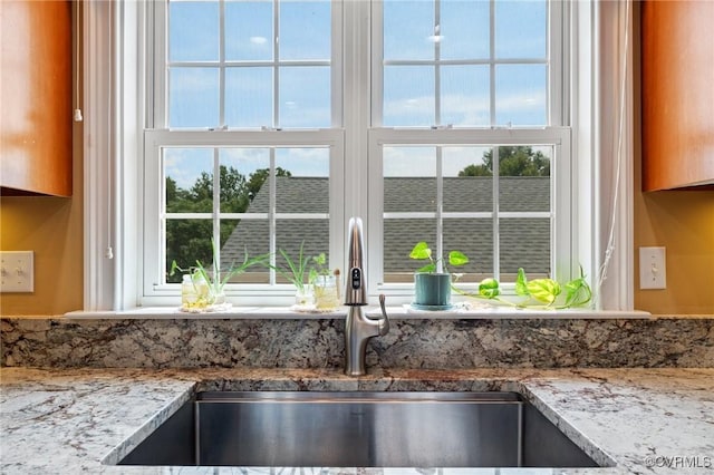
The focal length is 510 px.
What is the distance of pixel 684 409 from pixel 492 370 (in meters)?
0.44

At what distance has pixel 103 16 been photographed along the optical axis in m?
1.45

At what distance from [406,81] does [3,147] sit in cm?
110

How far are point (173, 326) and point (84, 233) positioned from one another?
0.37m

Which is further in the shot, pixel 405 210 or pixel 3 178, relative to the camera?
pixel 405 210

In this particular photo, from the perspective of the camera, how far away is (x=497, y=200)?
161 centimetres

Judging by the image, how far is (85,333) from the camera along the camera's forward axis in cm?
140

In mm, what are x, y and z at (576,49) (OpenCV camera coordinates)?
(674, -578, 1576)

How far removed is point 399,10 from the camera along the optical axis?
1.62m

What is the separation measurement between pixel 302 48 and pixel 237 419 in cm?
112

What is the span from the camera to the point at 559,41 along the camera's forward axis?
1614 mm

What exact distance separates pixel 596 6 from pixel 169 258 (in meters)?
1.48

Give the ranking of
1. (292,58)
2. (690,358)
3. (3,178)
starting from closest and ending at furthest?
1. (3,178)
2. (690,358)
3. (292,58)

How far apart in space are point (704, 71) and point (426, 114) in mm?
729

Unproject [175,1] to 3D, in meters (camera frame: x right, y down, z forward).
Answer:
(-0.58, -0.76, 1.65)

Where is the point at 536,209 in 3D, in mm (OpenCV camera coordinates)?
(563, -89, 1611)

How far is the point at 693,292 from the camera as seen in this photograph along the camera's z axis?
1436 millimetres

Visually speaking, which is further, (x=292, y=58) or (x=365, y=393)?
(x=292, y=58)

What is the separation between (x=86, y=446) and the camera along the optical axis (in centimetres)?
85

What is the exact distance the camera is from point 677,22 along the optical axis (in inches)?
49.8

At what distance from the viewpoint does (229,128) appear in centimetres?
163

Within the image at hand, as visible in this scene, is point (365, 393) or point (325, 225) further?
point (325, 225)

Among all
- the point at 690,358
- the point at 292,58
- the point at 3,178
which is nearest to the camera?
the point at 3,178
